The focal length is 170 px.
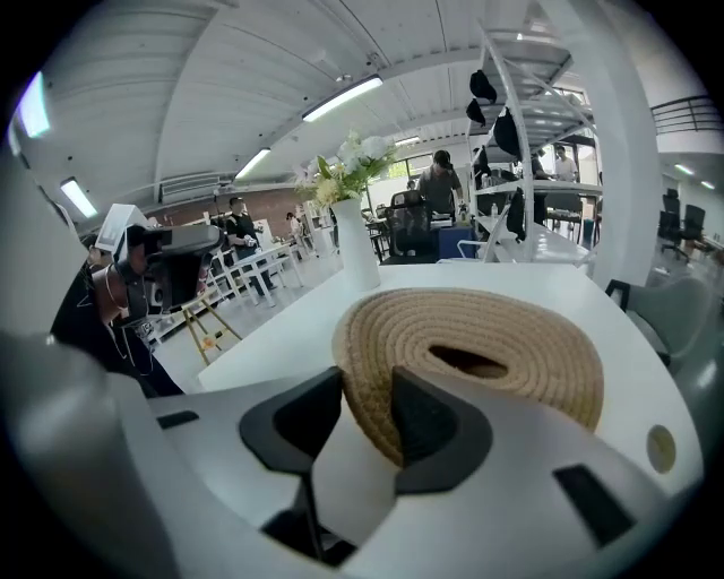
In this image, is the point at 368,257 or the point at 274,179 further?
the point at 274,179

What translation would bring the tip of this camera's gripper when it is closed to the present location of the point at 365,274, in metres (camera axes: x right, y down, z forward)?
(0.004, -0.079, 0.333)

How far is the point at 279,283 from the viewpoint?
11.293ft

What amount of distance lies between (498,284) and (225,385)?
0.592m

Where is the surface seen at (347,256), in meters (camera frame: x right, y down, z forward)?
(-0.050, -0.073, 0.434)

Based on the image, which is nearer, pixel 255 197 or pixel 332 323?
pixel 332 323

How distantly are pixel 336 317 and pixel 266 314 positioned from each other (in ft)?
7.656

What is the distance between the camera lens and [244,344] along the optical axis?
33.0cm

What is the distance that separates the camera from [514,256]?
86.5 centimetres

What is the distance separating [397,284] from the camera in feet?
1.470

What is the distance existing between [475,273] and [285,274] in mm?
4298

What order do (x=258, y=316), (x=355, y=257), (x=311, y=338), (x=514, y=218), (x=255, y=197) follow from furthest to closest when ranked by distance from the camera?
1. (x=255, y=197)
2. (x=258, y=316)
3. (x=514, y=218)
4. (x=355, y=257)
5. (x=311, y=338)

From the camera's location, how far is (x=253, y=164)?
2.554m

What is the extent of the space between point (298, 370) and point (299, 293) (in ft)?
8.748

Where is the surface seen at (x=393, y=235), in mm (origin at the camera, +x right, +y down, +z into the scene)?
(279, -527, 1794)

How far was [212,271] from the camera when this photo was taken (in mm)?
2928

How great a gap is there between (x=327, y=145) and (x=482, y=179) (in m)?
3.659

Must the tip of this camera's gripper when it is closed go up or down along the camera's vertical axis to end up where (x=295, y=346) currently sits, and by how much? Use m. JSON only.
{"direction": "down", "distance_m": 0.066}

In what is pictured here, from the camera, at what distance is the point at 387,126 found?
117.20 inches

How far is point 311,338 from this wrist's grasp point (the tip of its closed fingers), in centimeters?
23.7

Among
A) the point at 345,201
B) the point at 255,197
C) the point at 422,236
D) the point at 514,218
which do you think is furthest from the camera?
the point at 255,197

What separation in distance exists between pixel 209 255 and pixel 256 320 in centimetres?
240.6

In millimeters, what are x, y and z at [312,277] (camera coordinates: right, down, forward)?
(-1104, -137, 3350)

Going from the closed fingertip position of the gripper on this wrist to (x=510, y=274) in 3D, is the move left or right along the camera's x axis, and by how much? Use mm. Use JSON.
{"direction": "right", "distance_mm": 375}

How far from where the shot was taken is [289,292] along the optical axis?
2859 millimetres

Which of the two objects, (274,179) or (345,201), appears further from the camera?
(274,179)

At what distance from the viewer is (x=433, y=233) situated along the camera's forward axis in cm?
158.4
